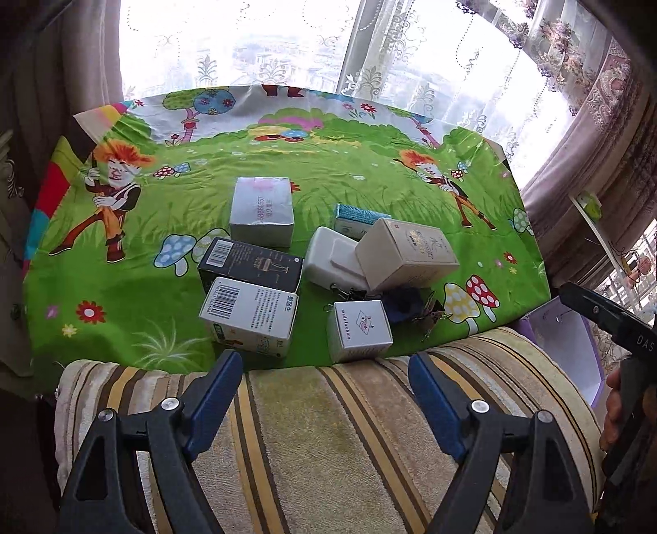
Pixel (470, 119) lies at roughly 24 in from the camera.
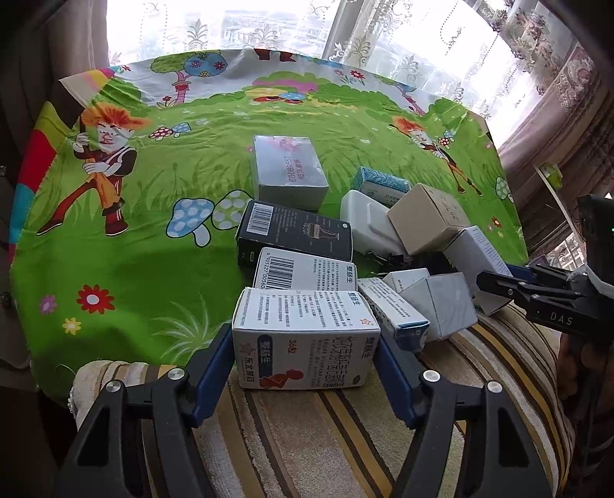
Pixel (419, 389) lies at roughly 3 in from the camera.
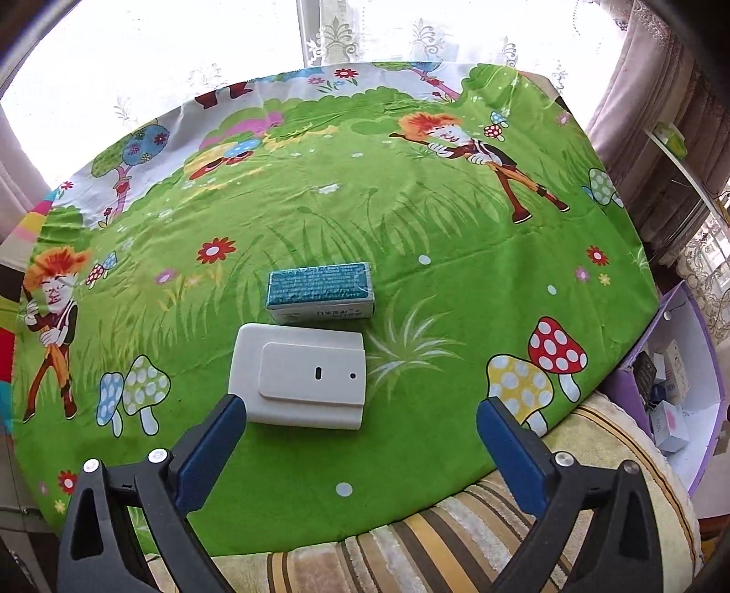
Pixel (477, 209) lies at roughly 10 in from the camera.
